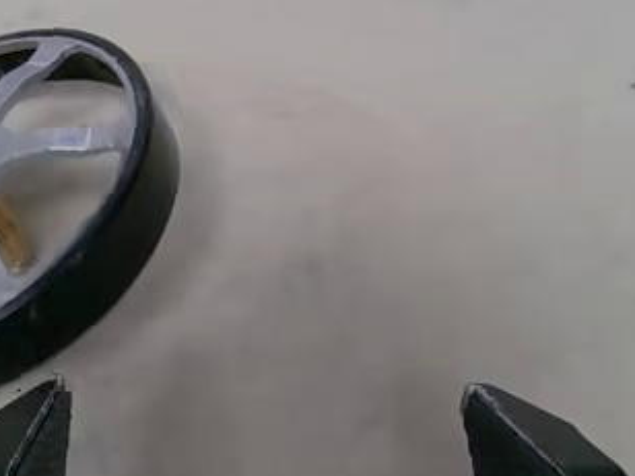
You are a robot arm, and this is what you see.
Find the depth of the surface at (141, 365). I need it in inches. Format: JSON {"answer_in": 5.4}
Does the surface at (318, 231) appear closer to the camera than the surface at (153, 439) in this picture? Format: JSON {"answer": false}
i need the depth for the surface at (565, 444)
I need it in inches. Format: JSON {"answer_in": 3.5}
